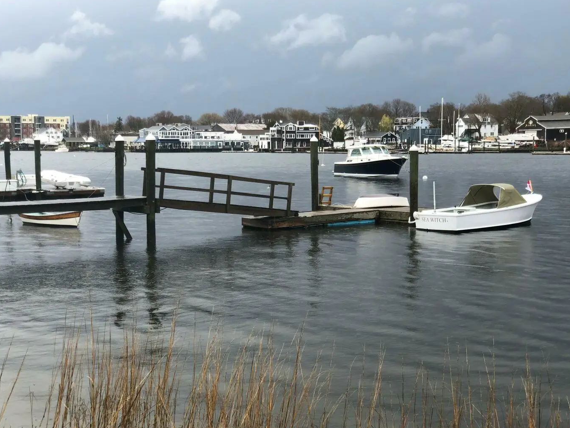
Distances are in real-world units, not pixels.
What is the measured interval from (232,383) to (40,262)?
13.1m

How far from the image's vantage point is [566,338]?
12646mm

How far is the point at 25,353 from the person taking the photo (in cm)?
1145

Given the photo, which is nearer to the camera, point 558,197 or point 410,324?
point 410,324

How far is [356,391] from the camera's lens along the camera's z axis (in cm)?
988

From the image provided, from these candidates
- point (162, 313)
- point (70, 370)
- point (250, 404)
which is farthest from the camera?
point (162, 313)

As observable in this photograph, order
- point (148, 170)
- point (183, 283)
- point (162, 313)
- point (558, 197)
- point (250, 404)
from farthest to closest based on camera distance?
point (558, 197) → point (148, 170) → point (183, 283) → point (162, 313) → point (250, 404)

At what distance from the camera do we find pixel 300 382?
999 cm

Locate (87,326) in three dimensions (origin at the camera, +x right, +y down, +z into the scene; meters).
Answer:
(-3.93, 2.23, 13.55)

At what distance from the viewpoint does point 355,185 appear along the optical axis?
6486 centimetres

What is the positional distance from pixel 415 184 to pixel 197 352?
17087mm

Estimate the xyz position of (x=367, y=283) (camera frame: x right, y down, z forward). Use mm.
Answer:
(2161, 1828, 17806)

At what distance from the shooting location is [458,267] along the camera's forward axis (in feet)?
65.2

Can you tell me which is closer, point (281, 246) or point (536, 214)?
point (281, 246)

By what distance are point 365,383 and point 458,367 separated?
1.56m

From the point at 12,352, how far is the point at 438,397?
7.15 m

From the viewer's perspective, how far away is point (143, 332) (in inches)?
508

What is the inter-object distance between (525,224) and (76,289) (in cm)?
1979

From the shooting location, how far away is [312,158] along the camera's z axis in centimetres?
3072

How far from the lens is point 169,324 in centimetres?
1362

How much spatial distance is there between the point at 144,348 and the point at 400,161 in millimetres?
61755

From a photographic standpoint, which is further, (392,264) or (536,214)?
(536,214)

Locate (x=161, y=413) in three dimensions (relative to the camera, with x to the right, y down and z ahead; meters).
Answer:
(-1.09, 1.77, 6.02)
